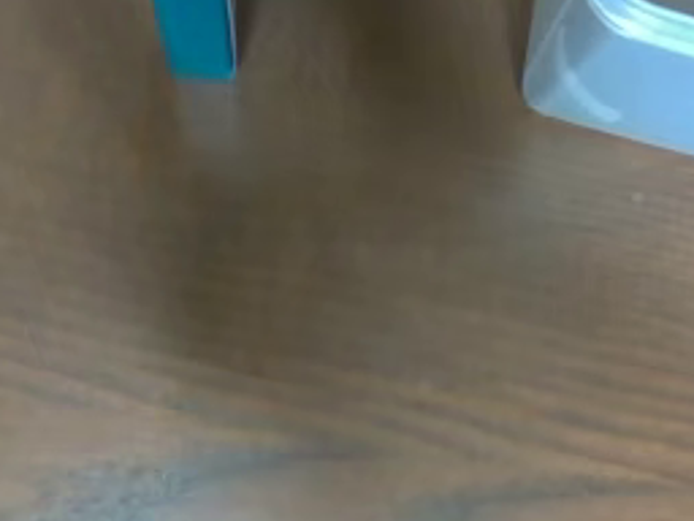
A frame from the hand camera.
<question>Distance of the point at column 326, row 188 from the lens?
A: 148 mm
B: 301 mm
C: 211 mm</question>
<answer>B</answer>
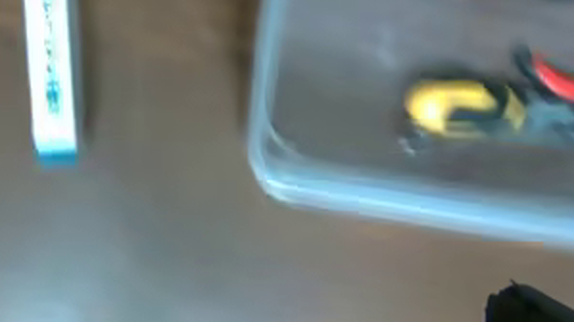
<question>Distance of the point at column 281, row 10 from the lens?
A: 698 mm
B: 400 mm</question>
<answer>B</answer>
